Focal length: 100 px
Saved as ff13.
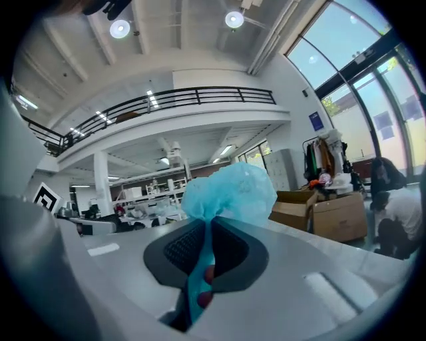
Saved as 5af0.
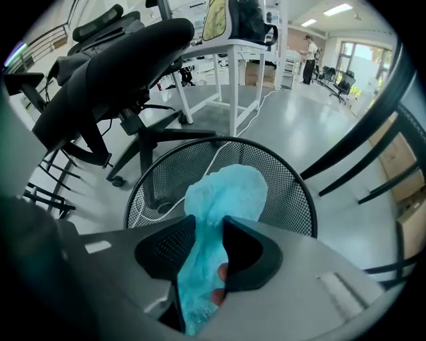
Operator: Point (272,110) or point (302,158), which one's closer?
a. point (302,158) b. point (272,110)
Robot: a.
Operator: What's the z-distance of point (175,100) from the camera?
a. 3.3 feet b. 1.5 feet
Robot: a.
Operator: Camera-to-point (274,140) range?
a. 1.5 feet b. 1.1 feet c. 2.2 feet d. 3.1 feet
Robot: a.
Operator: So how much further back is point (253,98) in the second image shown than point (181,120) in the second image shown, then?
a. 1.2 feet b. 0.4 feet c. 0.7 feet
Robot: b.
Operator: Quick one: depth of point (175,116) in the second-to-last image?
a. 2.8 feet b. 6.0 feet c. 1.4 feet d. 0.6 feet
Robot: b.
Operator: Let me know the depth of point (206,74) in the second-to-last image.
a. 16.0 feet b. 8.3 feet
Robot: b.
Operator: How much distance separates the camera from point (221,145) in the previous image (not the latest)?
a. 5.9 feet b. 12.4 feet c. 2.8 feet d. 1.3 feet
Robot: b.
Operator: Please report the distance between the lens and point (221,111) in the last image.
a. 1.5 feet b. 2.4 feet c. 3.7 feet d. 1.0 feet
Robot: b.
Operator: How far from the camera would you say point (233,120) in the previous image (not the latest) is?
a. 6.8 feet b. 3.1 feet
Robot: a.
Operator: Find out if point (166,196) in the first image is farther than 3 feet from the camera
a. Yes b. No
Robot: a.
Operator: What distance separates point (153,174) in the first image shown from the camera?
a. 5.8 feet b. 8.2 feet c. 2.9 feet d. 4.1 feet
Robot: a.
